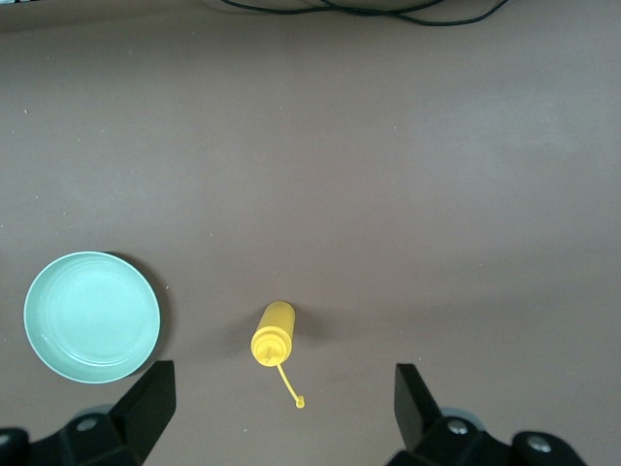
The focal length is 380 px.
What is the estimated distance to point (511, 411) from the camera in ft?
1.94

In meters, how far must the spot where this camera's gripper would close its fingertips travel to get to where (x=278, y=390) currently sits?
0.46

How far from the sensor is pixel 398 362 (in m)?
0.58

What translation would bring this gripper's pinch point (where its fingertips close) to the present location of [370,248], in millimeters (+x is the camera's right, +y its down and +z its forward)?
(97, -39, 407)

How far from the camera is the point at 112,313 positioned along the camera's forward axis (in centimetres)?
56.7

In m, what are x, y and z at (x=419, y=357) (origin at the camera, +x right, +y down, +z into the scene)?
(0.166, 0.192, 0.583)

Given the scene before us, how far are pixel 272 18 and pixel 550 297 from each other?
598mm

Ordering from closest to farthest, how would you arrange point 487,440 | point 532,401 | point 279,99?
point 487,440, point 279,99, point 532,401

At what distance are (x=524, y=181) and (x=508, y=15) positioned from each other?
0.25m

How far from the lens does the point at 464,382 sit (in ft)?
1.93

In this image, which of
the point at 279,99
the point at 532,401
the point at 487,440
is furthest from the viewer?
the point at 532,401

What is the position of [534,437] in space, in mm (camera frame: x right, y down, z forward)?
(58, 53, 98)

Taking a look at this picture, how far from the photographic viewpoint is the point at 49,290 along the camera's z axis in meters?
0.56

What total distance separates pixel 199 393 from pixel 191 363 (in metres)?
0.05

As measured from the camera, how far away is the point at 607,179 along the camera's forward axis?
22.37 inches

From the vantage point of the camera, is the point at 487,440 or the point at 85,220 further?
the point at 85,220

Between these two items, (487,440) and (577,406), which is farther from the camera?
(577,406)

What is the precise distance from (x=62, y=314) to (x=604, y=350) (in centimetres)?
84.4

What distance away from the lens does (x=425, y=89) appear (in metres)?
0.56

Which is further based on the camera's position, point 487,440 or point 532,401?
point 532,401

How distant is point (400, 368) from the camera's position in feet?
0.45

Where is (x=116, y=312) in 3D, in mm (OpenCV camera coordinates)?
(-298, 118, 567)

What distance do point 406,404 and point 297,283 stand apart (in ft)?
1.47

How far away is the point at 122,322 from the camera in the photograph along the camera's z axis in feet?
1.86

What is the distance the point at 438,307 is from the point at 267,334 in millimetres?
284

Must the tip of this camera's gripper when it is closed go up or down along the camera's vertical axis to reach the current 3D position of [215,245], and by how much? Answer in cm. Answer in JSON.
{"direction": "up", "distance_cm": 4.4}

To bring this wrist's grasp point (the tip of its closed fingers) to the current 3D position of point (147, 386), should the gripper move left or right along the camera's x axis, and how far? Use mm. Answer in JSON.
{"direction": "left", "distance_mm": 45}
